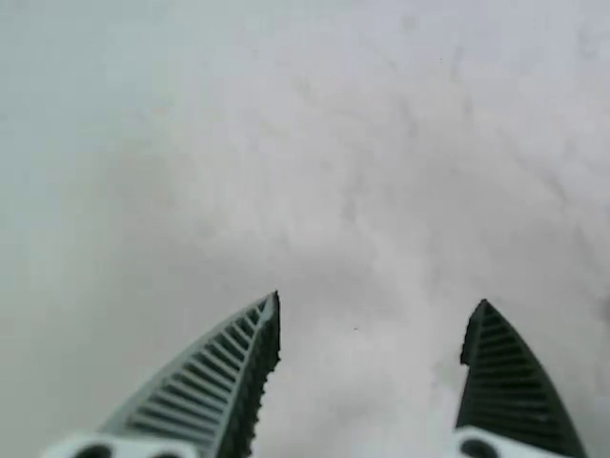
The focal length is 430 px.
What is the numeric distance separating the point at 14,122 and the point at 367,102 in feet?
0.646

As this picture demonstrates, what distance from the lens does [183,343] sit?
0.195 meters

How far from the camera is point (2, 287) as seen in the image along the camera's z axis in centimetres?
22.1

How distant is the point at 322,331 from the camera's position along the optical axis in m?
0.183

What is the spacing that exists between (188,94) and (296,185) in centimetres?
7.8

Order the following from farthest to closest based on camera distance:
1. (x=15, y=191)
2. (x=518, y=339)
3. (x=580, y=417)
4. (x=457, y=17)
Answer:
1. (x=15, y=191)
2. (x=457, y=17)
3. (x=580, y=417)
4. (x=518, y=339)

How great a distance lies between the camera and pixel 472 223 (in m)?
0.180

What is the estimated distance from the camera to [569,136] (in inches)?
7.01

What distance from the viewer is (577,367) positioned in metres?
0.161

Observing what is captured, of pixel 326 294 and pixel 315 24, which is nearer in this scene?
pixel 326 294

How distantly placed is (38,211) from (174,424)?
0.191 meters

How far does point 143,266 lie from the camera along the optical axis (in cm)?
20.8

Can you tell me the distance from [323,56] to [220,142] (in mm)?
65

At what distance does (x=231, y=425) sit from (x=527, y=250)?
0.140m

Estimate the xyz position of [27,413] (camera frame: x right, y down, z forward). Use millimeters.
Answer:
(-132, 88, 204)

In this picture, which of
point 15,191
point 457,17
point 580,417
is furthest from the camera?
point 15,191

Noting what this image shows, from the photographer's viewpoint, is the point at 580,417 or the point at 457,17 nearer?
the point at 580,417

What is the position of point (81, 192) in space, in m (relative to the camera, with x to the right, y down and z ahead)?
(-0.115, -0.019, 0.223)

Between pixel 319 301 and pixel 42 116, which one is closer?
pixel 319 301

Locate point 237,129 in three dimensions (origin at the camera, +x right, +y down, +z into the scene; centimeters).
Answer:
(-3.3, -4.9, 21.2)

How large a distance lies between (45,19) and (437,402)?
11.49 inches

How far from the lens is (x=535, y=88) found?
0.185m

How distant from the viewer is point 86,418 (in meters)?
0.197
